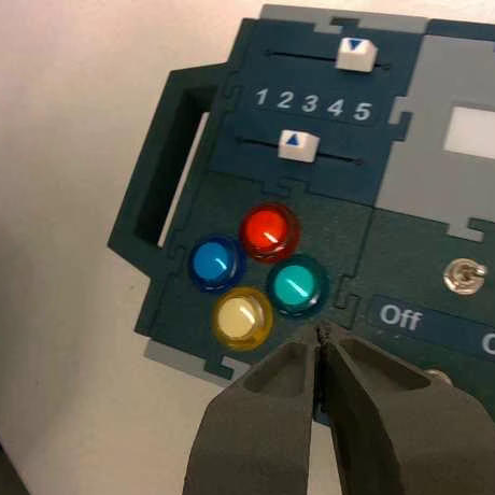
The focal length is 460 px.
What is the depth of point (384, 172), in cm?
23.5
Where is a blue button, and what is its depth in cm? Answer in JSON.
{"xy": [216, 264], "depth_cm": 24.1}
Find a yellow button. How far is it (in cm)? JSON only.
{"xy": [242, 319], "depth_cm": 23.2}
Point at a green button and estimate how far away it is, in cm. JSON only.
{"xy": [297, 284], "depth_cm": 22.7}
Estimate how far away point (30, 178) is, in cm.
41.5
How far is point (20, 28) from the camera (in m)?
0.464
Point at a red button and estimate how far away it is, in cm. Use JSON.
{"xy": [269, 230], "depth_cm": 23.7}
